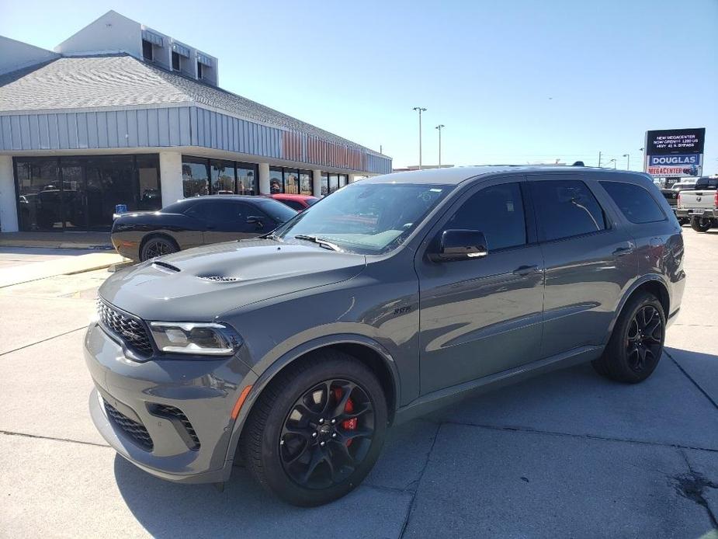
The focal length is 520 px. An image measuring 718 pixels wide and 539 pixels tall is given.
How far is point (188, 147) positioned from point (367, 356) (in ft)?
50.7

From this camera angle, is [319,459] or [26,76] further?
[26,76]

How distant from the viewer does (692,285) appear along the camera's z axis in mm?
8945

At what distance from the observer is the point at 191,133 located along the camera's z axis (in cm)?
1603

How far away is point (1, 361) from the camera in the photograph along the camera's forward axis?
16.4 feet

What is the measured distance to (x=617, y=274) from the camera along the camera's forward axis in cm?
406

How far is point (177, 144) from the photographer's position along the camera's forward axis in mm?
16062

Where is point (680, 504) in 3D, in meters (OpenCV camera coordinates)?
(1.69, 1.24, 2.75)

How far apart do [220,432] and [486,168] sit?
263 cm

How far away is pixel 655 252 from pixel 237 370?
146 inches

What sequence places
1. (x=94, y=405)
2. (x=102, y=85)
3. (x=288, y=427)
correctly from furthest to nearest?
(x=102, y=85)
(x=94, y=405)
(x=288, y=427)

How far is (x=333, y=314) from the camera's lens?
2592 mm

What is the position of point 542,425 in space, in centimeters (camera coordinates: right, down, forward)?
(128, 110, 366)

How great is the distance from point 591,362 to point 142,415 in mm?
3850

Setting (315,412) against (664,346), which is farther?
(664,346)

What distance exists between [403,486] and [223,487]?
0.98 metres

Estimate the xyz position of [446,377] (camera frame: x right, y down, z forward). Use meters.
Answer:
(0.52, 0.64, 3.12)

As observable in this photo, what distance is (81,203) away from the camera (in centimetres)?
1916

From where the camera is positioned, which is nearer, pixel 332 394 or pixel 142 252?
pixel 332 394

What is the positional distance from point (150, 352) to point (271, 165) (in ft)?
80.6

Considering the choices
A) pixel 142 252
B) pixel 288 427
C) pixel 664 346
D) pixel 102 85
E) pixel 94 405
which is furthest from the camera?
pixel 102 85

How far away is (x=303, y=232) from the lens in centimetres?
379

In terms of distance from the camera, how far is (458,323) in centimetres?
310
